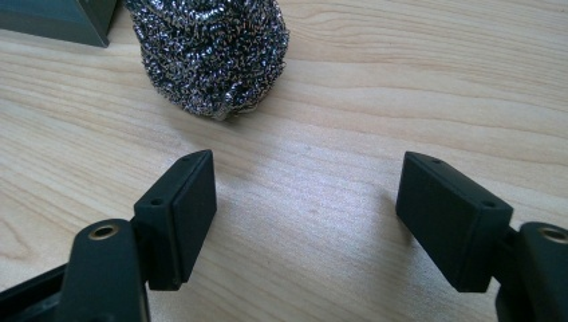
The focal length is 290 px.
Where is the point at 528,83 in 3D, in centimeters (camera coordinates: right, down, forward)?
(11.6, -3.7, 13.7)

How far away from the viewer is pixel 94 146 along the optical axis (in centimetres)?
11.8

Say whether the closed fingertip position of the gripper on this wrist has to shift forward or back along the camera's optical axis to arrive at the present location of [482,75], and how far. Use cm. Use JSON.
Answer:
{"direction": "forward", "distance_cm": 2.7}

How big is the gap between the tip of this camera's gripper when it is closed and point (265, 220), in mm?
23

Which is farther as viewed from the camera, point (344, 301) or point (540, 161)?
point (540, 161)

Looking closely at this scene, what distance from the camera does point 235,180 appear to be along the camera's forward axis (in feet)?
0.37

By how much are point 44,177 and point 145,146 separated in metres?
0.04

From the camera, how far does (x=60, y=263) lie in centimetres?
9.7

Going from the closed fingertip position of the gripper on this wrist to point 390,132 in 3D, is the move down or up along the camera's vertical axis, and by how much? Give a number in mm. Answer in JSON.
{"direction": "up", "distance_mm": 19}

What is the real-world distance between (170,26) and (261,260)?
0.264ft

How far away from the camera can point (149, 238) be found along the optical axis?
0.06 meters

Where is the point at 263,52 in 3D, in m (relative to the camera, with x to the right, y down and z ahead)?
(-0.007, -0.038, 0.103)

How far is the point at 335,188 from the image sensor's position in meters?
0.11

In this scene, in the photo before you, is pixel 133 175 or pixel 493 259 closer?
pixel 493 259

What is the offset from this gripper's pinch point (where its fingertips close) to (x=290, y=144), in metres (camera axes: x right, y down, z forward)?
(-0.006, -0.013, 0.007)

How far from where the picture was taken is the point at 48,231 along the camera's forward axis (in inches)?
4.01

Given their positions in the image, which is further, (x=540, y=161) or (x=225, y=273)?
(x=540, y=161)

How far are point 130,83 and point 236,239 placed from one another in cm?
8.9

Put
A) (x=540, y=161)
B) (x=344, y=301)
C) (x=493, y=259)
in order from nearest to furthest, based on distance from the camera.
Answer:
(x=493, y=259)
(x=344, y=301)
(x=540, y=161)

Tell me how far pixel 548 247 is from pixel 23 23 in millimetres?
216

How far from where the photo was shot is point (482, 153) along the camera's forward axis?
0.12 metres

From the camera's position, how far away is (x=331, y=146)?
0.12 m

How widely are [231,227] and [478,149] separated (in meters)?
0.10

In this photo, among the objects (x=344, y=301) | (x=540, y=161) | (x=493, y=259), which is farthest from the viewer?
(x=540, y=161)

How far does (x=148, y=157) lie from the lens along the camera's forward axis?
4.56 inches

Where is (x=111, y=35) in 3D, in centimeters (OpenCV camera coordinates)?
(-8.8, -6.4, 14.8)
